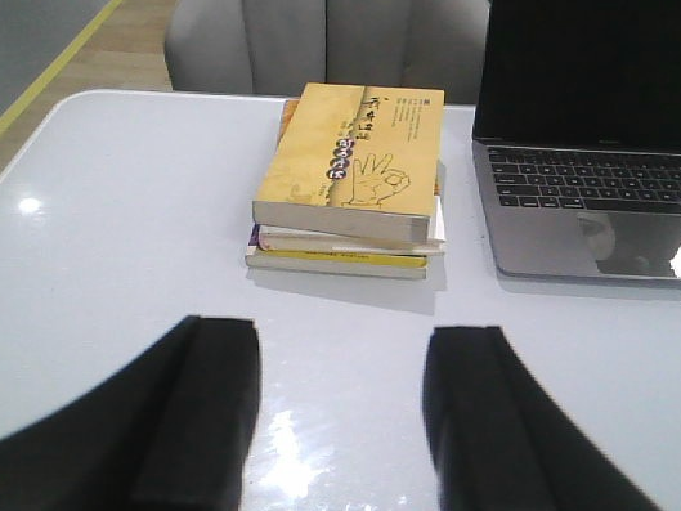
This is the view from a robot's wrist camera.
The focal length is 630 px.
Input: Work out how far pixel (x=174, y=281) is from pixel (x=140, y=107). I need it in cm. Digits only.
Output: 29.7
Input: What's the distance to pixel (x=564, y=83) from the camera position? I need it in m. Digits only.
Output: 0.645
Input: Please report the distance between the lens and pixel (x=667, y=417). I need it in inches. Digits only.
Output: 17.3
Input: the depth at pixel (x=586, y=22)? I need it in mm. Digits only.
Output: 611
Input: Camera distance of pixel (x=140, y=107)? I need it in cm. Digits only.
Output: 73.3
